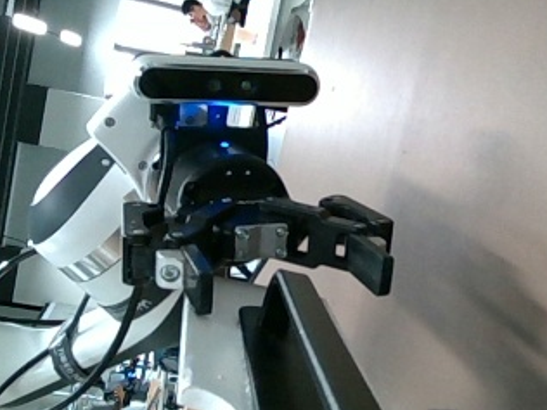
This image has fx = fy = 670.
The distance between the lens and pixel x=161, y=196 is 15 inches.
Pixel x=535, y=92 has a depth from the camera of 15 inches.
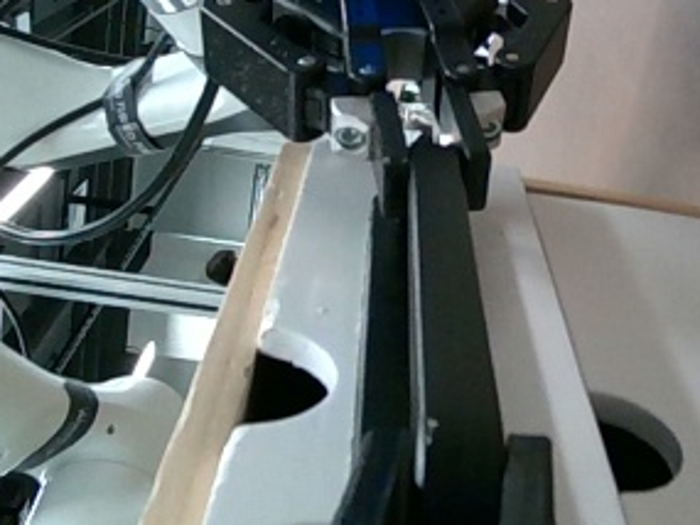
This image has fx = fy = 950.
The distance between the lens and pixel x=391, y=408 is 7 inches.
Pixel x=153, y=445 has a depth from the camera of 33 inches.
